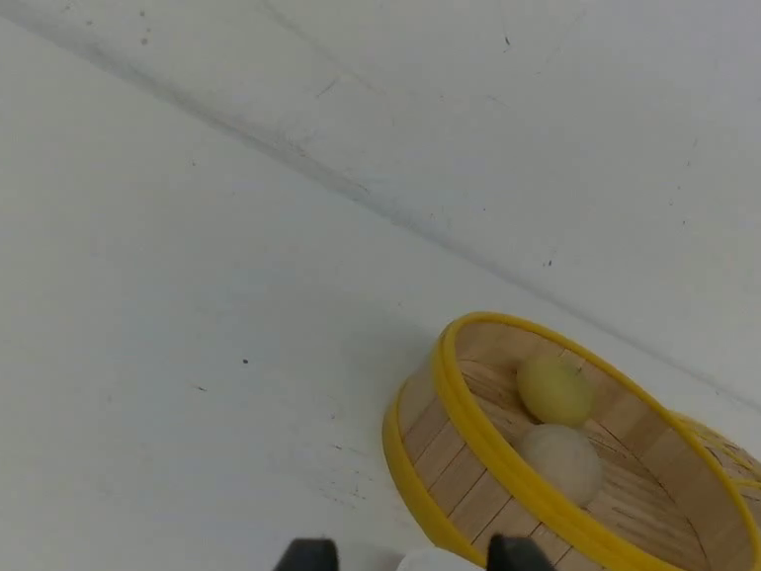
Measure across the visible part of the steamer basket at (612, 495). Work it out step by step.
Physical size ≈ 22.2 cm
Opposite edges: (400, 391), (759, 568)
Size in pixels = √((759 - 400)² + (568 - 391)²) = 400 px
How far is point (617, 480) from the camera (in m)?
0.58
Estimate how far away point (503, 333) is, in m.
0.59
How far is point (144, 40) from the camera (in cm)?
73.4
